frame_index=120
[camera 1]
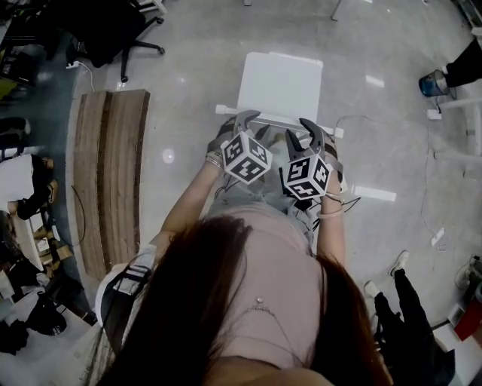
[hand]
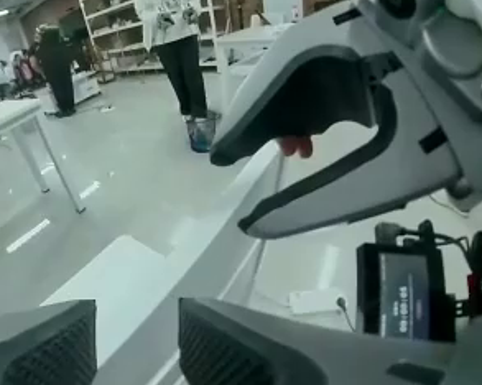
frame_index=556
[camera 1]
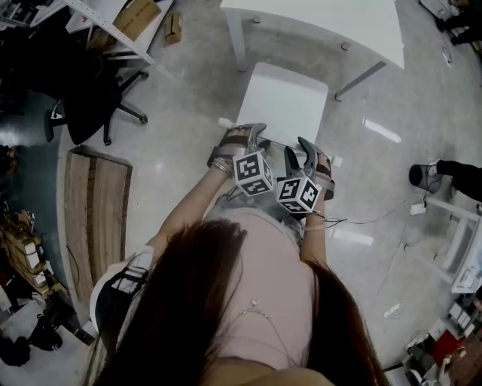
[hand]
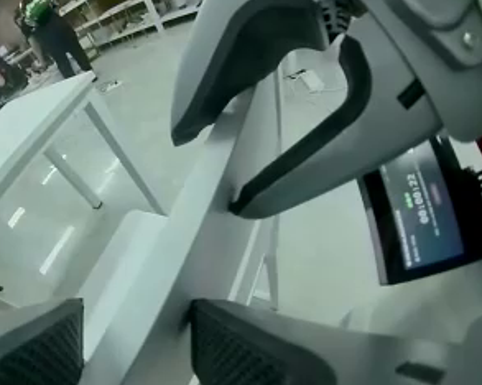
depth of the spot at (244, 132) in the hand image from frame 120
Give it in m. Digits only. 0.14
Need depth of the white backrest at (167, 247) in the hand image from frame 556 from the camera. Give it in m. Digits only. 0.12
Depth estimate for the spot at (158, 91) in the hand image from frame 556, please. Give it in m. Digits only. 2.06
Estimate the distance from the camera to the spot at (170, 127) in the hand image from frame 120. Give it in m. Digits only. 2.33
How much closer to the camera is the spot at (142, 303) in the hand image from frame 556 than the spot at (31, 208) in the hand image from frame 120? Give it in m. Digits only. 1.27
